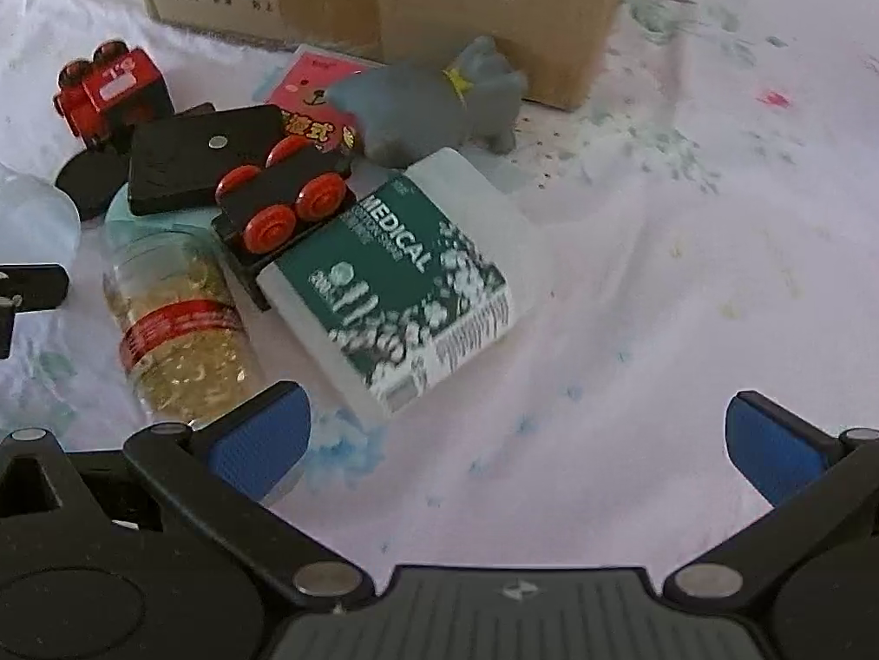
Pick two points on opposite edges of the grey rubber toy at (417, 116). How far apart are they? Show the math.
Actual span ≈ 6.9 cm
Opposite edges: (358, 134), (526, 85)
Span in pixels = √((526 - 358)² + (134 - 85)²) = 175 px
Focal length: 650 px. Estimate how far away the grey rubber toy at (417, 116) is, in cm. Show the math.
Depth = focal length · actual span / span in pixels = 650 · 6.9 / 175 = 25.6 cm
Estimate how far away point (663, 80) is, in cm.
32.0
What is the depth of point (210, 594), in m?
0.050
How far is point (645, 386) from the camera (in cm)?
22.9
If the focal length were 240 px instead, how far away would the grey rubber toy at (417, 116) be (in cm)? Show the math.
Depth = focal length · actual span / span in pixels = 240 · 6.9 / 175 = 9.5 cm
